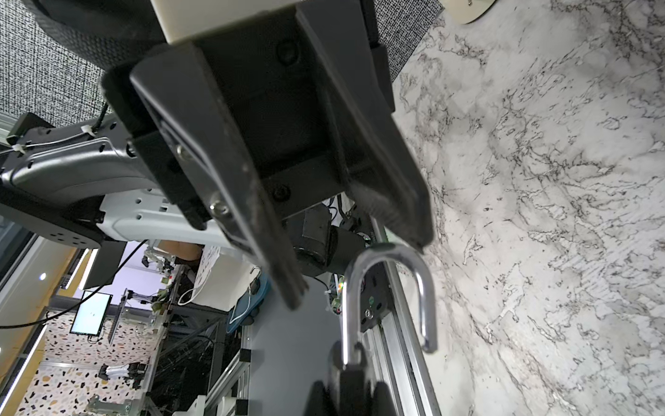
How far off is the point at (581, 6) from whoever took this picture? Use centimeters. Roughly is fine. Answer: 29 cm
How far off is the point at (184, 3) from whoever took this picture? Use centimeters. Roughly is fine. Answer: 11 cm
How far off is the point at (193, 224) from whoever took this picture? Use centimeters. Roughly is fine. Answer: 14 cm
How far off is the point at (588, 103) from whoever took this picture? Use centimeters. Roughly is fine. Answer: 26 cm
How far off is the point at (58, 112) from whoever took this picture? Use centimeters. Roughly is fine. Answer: 62 cm
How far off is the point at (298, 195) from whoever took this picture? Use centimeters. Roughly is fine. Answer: 13 cm
